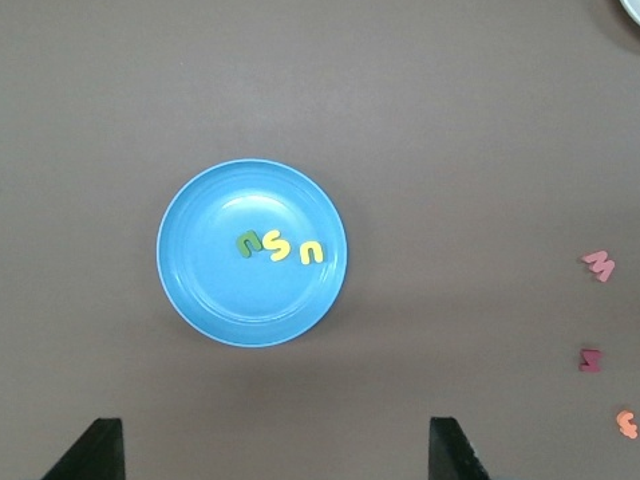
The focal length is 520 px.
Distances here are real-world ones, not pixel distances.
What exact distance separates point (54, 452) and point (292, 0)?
1.834 feet

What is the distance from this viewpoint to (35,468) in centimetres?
57.5

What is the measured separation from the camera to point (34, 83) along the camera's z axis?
0.536 meters

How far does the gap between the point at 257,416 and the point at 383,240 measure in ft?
0.790

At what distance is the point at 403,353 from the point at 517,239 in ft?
0.585

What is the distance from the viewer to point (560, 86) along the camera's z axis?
0.562 metres

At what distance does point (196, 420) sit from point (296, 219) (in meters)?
0.252

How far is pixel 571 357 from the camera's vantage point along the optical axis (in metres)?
0.592

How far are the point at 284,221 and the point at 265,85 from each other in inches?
5.76

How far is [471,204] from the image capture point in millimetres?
570

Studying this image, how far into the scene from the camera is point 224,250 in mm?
555

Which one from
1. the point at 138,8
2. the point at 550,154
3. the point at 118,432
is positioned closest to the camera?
the point at 118,432

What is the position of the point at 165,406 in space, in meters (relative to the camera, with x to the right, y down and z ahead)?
(-0.172, 0.186, 0.575)

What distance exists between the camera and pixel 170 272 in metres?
0.544

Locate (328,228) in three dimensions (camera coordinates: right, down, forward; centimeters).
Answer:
(0.9, -1.2, 55.0)

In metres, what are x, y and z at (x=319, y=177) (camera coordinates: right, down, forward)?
(-0.001, -0.067, 0.559)

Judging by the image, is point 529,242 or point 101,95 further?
point 529,242

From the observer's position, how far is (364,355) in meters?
0.580

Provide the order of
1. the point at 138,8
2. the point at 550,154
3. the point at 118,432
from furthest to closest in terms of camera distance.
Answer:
the point at 550,154, the point at 138,8, the point at 118,432

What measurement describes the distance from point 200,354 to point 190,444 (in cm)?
10.4

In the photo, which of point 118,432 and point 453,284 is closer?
point 118,432

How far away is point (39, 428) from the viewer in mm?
571
